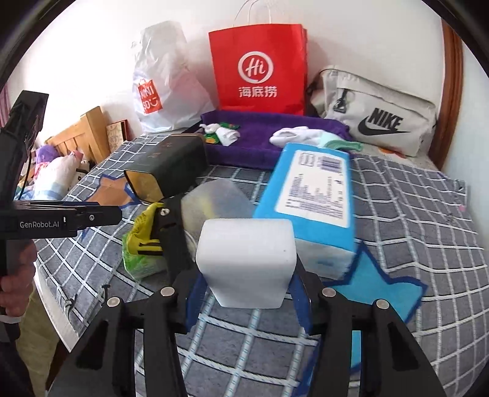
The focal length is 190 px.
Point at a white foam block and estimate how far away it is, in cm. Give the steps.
Pixel: (247, 259)
Endpoints: (196, 262), (295, 264)
Apparent size = √((295 - 196)² + (264 - 262)²) = 99 px
Physical size ≈ 5.1 cm
Distance from the camera = focal length × physical size / apparent size = 190 × 5.1 / 99 = 9.8 cm
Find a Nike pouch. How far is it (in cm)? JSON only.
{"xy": [382, 116], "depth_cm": 31.3}
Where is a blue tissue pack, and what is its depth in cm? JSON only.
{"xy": [308, 191], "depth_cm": 17.1}
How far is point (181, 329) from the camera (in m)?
0.061
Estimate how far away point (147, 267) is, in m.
0.165
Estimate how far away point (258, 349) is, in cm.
12.2
